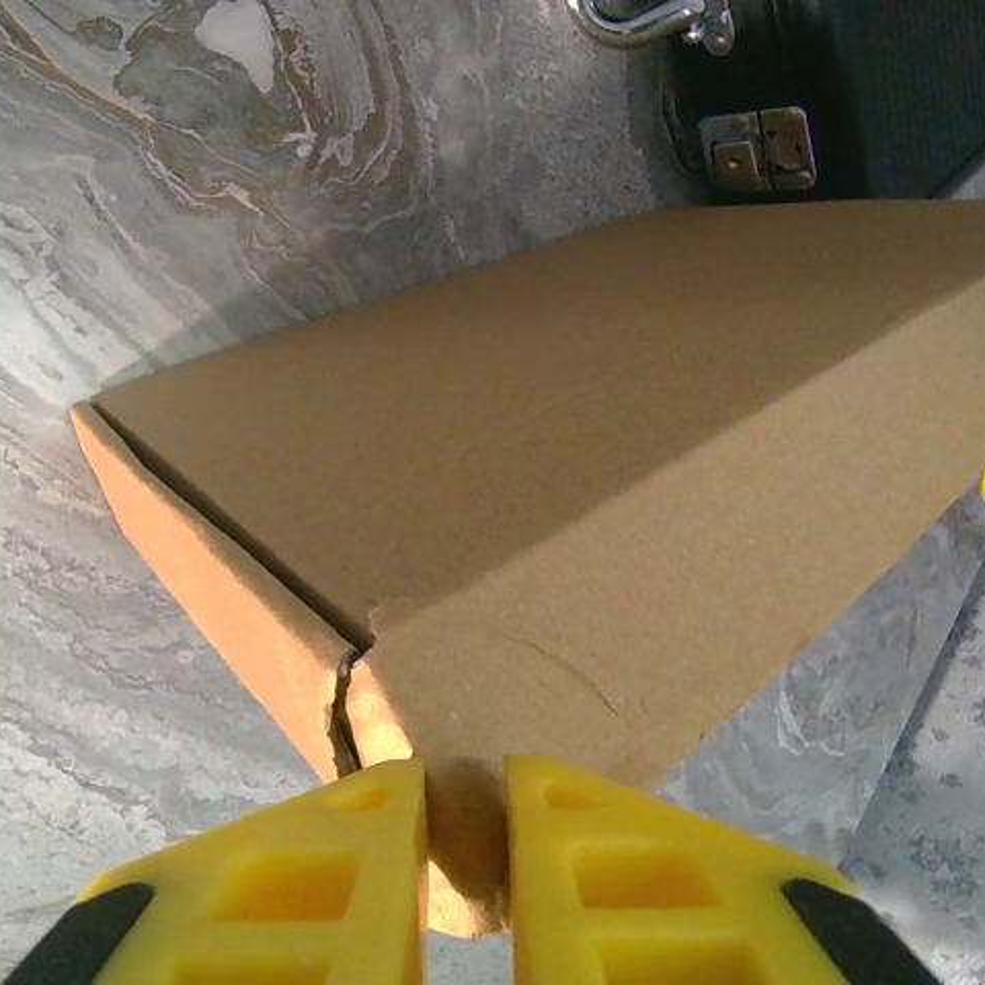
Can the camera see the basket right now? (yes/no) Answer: No
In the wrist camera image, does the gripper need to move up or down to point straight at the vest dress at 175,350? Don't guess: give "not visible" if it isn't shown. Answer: not visible
At which pixel can you see the paper box, and how far away, in centimetres? Don't guess: give "not visible" if it isn't shown. Answer: 643,473, 11 cm
